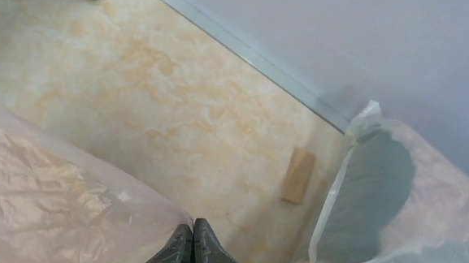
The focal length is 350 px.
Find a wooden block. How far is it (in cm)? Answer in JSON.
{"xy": [298, 175], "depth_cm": 50.4}
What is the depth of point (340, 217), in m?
0.36
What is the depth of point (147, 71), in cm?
50.6
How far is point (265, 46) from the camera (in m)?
0.53
